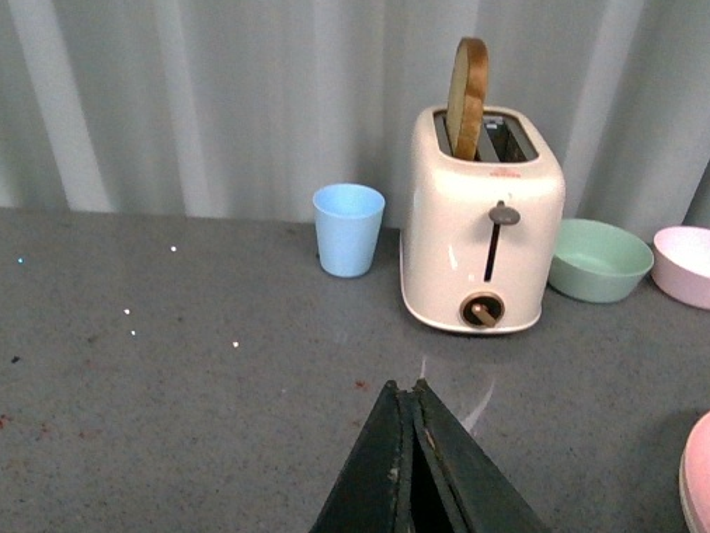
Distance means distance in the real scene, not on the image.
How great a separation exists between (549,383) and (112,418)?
36.8 centimetres

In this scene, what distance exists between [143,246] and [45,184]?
0.642ft

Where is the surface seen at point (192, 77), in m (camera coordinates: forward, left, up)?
(0.622, 0.179, 0.209)

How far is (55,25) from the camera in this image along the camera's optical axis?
0.59 metres

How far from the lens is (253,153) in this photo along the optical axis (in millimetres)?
701

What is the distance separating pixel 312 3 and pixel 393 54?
108mm

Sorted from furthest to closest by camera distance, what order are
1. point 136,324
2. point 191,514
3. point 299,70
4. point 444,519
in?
point 299,70
point 136,324
point 191,514
point 444,519

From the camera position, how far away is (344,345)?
0.53m

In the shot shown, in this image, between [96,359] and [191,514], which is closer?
[191,514]

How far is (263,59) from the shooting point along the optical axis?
0.64 m

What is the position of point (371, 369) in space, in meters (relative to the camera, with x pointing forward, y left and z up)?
(0.498, -0.014, -0.092)

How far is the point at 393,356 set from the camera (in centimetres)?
51.4

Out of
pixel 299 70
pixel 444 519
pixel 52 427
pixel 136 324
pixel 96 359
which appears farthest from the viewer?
pixel 299 70

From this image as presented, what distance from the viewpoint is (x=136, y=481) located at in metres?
0.39

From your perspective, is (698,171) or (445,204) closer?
(445,204)

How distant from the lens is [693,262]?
2.177ft

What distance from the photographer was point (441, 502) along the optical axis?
6.9cm

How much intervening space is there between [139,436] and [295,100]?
405 mm

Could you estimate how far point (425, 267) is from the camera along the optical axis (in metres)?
0.51

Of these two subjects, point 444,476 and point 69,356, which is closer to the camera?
point 444,476

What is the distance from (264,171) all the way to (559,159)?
360 millimetres

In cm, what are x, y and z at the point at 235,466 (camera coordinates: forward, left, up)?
(40.3, 8.8, -14.6)

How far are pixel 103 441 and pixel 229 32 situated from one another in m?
0.45
